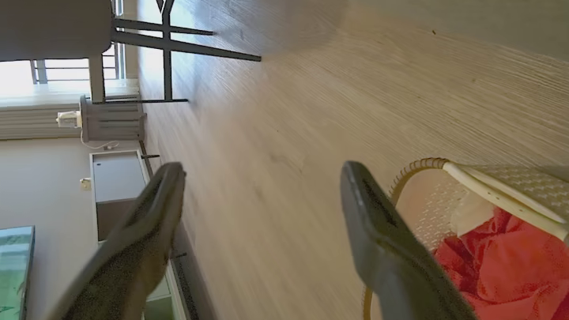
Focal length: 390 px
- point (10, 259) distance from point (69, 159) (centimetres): 125
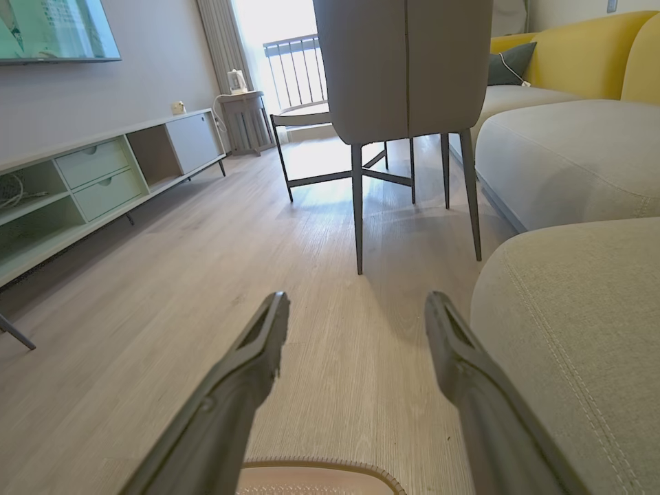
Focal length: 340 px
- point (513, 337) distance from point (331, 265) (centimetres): 85
